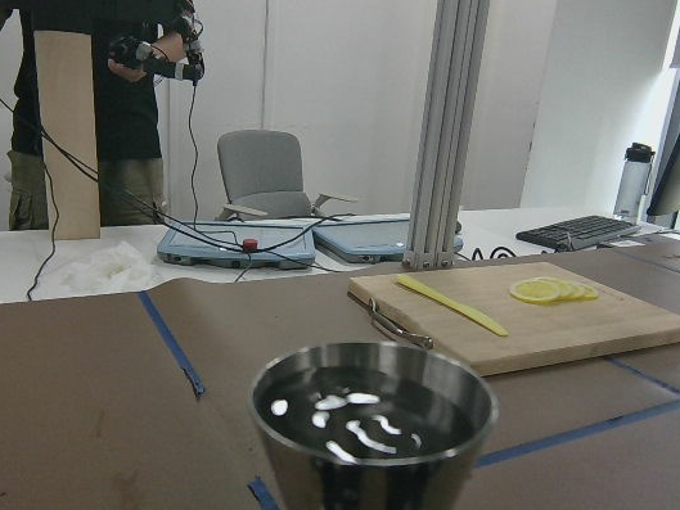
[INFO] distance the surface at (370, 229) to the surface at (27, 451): 103 centimetres
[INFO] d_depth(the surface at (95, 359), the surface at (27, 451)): 13 centimetres
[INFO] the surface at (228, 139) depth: 222 centimetres
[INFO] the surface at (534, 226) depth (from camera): 167 centimetres
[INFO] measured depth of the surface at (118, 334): 57 centimetres
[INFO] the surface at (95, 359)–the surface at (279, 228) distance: 80 centimetres
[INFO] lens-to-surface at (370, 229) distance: 136 centimetres
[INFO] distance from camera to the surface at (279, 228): 130 centimetres
